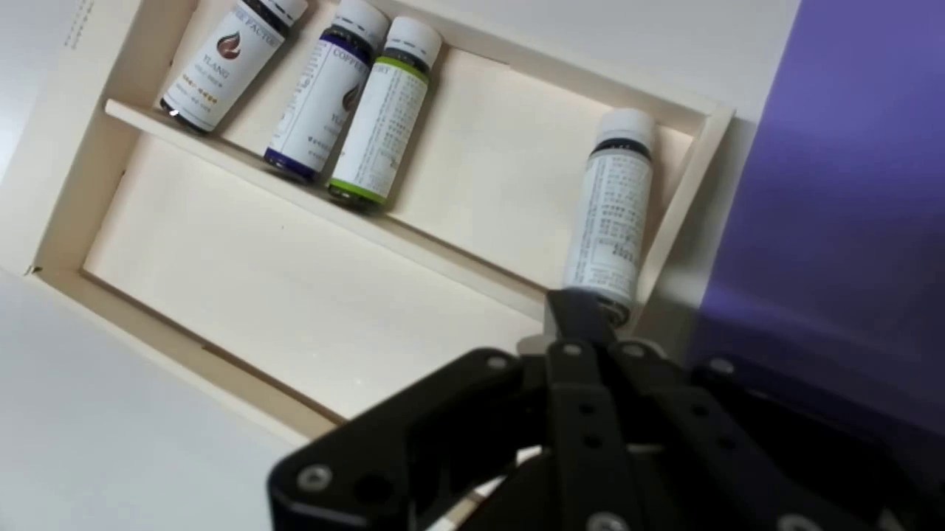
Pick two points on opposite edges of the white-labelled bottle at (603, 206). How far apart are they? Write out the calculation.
True size ≈ 2.3 cm
Opposite edges: (580, 202), (647, 215)
Size in the image = √((647 − 580)² + (215 − 202)²) = 68 px
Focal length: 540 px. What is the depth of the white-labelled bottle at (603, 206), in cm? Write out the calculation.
Distance = focal length × true size ÷ size in the image = 540 × 2.3 ÷ 68 = 18.3 cm
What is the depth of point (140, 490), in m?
0.26
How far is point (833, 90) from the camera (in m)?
0.20
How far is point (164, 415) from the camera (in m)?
0.26
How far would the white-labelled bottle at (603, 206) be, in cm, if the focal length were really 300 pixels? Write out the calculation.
Distance = focal length × true size ÷ size in the image = 300 × 2.3 ÷ 68 = 10.1 cm
